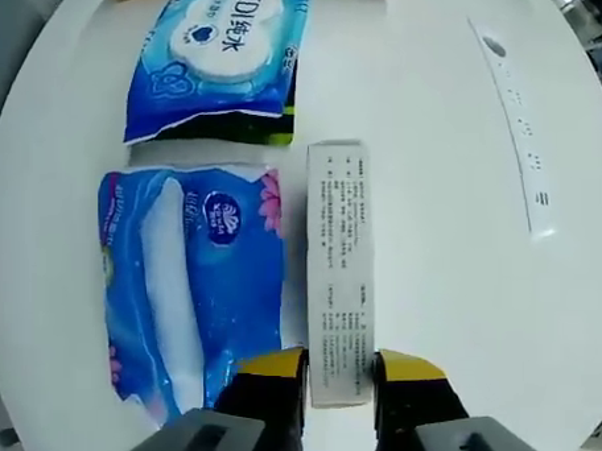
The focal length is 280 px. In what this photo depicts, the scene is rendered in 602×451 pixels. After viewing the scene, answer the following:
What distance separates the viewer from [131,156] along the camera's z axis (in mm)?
166

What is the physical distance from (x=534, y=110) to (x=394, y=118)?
9.07 inches

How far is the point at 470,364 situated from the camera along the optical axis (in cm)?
18.0

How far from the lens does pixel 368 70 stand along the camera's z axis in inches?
7.97

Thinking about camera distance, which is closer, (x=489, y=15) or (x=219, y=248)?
(x=219, y=248)

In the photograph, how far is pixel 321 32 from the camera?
0.662 feet

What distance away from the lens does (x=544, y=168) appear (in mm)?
225

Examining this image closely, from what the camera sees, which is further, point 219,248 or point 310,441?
point 310,441

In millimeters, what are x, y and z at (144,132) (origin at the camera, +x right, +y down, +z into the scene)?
(-92, -52, 137)

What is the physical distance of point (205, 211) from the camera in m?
0.110

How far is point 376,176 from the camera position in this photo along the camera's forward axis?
0.622 feet

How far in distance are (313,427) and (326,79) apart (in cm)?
25.7

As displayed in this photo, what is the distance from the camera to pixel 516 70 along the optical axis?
246mm

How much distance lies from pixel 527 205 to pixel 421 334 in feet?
0.573

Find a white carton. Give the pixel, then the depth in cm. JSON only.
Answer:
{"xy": [339, 252], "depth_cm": 11.1}

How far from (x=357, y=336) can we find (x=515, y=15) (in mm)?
596

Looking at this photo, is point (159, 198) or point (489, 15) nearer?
point (159, 198)

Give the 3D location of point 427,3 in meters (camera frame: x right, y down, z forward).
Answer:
(0.143, -0.276, 0.236)
